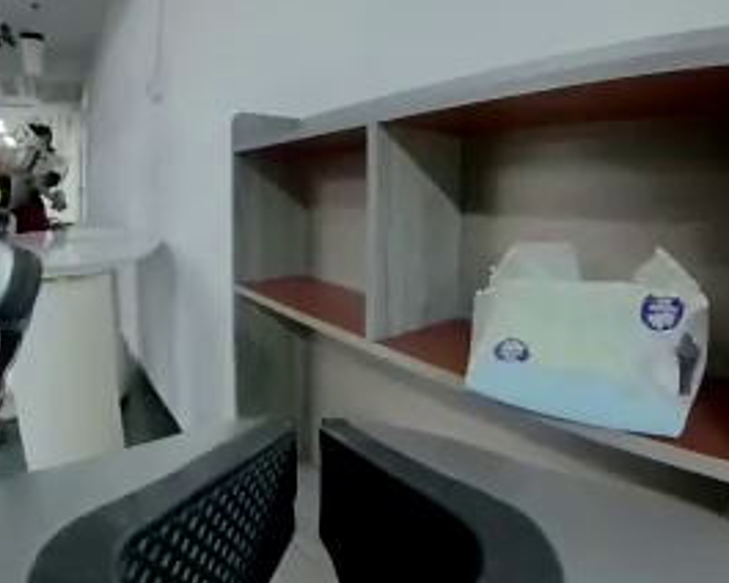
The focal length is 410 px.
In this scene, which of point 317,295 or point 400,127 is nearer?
point 400,127

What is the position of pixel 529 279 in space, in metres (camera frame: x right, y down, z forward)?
(0.127, -0.007, 0.318)

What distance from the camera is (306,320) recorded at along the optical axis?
0.48 metres

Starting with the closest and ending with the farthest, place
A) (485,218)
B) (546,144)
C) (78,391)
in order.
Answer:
(546,144) → (485,218) → (78,391)

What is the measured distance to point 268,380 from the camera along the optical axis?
697 millimetres

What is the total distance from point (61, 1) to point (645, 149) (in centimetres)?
365.9

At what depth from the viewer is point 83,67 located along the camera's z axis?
2.98 metres

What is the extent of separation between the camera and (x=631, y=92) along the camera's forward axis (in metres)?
0.23

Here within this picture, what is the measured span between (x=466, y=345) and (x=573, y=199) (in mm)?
165

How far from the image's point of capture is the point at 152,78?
1.35m

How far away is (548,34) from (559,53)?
0.080ft

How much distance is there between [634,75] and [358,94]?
421mm

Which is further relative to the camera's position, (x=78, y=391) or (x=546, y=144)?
(x=78, y=391)

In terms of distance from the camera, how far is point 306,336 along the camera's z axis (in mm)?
715

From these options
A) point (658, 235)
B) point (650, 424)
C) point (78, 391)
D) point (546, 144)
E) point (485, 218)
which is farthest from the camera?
point (78, 391)

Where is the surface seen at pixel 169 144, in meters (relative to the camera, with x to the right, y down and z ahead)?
(-0.653, -0.481, 1.229)

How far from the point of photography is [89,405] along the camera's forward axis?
3.268ft

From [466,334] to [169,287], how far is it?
120.3cm

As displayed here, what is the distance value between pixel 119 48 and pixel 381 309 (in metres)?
2.53

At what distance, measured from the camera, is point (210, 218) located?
100.3 cm

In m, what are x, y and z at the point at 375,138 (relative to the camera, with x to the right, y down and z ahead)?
(0.012, -0.134, 0.352)

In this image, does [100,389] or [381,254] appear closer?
[381,254]

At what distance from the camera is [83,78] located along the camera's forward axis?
3.04 meters
